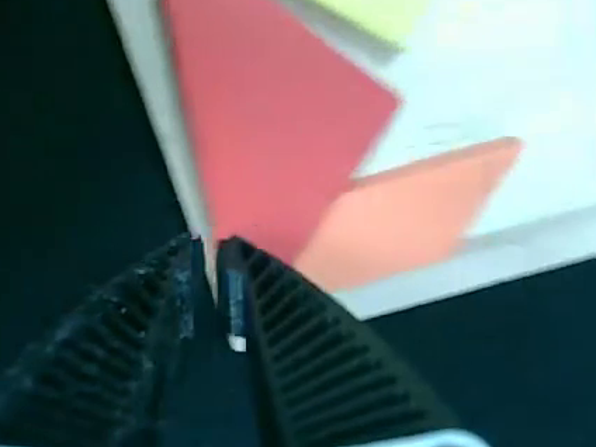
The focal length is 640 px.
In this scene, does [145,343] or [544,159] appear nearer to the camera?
[145,343]

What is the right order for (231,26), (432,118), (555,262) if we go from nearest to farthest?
(231,26), (432,118), (555,262)

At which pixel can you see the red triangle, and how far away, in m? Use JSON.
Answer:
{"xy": [259, 111], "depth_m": 0.142}

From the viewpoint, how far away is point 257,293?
0.383 ft

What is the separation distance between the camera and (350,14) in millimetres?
140

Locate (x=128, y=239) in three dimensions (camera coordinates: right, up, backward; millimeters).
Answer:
(-42, -4, -158)

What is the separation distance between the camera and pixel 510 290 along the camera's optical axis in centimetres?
17.9

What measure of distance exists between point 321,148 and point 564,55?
63mm

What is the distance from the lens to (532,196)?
0.552 ft

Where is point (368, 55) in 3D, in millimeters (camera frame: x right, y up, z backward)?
(17, 39, -148)

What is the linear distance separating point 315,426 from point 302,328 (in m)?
0.02

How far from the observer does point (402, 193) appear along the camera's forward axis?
6.09 inches

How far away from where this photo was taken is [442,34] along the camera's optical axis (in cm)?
14.9

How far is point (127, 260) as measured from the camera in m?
0.16

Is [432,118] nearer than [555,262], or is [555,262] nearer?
[432,118]

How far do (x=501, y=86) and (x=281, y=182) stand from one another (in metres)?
0.06

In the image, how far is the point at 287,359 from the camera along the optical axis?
9.9 centimetres

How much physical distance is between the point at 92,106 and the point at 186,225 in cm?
3.7
